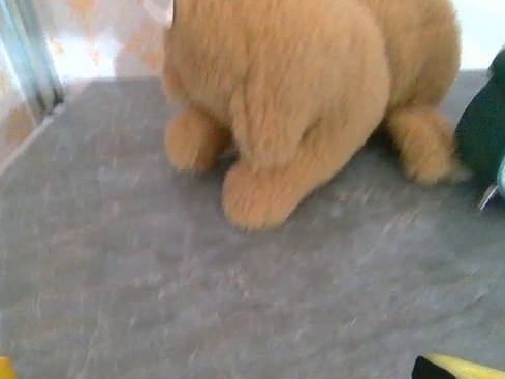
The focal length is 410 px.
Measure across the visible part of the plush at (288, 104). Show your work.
Physical span ~ 18.7 cm
Edge pixels: (179, 104), (439, 104)
Span in pixels = 439 - 179 = 260 px
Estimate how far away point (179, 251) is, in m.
0.255
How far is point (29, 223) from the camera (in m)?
0.294
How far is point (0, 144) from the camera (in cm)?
45.3
